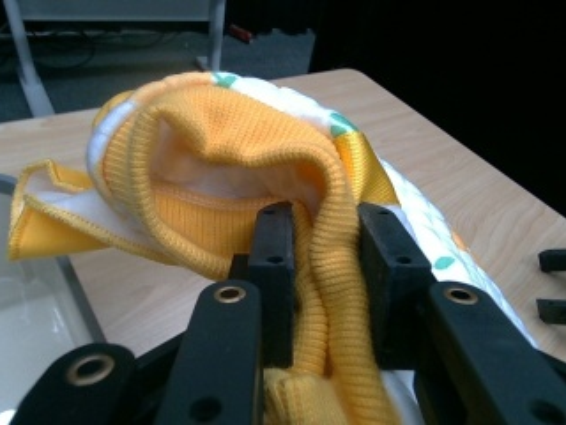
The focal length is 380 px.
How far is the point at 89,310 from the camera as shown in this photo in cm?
17.1

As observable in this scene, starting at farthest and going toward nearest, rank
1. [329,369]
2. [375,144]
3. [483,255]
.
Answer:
[375,144] > [483,255] > [329,369]

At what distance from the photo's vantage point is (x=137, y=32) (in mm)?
1871

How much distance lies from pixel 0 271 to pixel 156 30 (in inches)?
77.24

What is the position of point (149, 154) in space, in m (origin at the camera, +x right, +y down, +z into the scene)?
(-0.032, -0.014, 0.092)

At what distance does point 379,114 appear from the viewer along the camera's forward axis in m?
0.539

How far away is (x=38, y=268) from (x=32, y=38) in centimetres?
180.1

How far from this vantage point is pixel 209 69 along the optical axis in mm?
1723

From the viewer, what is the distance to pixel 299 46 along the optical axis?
2233 mm

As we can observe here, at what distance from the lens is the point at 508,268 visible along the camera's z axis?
1.244 ft

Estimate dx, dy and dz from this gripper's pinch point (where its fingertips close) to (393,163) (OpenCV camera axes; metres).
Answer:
(0.122, -0.065, 0.348)

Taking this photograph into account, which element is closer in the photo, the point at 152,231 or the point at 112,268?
the point at 152,231

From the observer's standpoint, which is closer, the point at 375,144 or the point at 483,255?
the point at 483,255

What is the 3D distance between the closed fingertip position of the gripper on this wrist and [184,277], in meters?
0.205

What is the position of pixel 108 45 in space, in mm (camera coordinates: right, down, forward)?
(-795, -763, 1734)

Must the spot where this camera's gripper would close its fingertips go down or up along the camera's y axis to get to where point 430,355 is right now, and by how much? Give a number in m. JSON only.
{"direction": "down", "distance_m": 0.020}

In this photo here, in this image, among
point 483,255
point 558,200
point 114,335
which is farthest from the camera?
point 558,200

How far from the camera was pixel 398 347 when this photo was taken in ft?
0.249

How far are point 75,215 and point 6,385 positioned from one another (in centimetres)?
17.4

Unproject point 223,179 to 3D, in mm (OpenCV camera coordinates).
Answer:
(-16, -9, 106)

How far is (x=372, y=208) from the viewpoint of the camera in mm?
95

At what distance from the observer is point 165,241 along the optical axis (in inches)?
3.86

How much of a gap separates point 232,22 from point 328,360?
2294 millimetres

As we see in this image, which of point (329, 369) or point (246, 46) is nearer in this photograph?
point (329, 369)

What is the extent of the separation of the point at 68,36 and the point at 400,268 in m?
2.051

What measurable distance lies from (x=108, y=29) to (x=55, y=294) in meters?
1.896

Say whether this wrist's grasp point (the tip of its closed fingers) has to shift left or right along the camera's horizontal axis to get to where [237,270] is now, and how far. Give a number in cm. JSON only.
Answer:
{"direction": "left", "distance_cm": 2.1}
